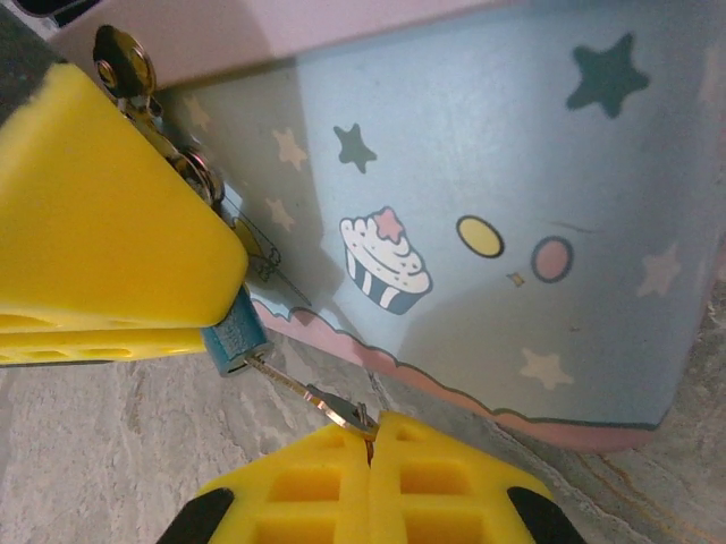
Find the distance between the table seen at 102,455 and the camera. Use cm. Answer: 19.5
In terms of depth, which comes first from the camera: the surface at 85,366 or the padlock seen at 236,334? Answer: padlock seen at 236,334
Quick check: how far is the padlock seen at 236,334 from the brass-coloured metal clasp seen at 127,66 in cm? Answer: 5.1
What is the depth value of the surface at 99,101 in cm? Answer: 6.2
